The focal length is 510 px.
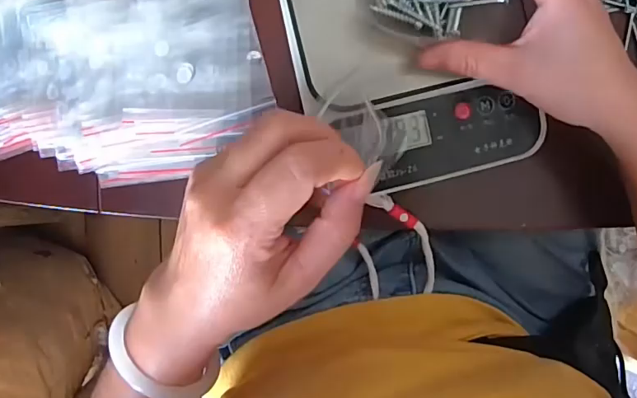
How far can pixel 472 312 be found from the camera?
360mm

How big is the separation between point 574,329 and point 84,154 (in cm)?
41.4

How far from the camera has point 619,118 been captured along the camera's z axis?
21.8 cm

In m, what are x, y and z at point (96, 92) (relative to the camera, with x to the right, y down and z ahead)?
(-0.156, -0.068, 0.323)

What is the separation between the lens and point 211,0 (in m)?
0.311

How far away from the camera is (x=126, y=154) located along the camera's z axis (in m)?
0.325

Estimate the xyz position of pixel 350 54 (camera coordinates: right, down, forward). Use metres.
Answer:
(0.017, -0.082, 0.279)

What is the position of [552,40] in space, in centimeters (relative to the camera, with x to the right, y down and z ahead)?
(11.0, -7.4, 21.3)

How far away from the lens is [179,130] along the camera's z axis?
32.3 cm

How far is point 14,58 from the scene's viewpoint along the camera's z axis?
1.051 feet

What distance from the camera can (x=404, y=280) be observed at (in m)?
0.373

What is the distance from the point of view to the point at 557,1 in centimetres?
20.2

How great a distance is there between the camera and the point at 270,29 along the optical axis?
0.305m

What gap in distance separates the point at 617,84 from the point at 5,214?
836 millimetres
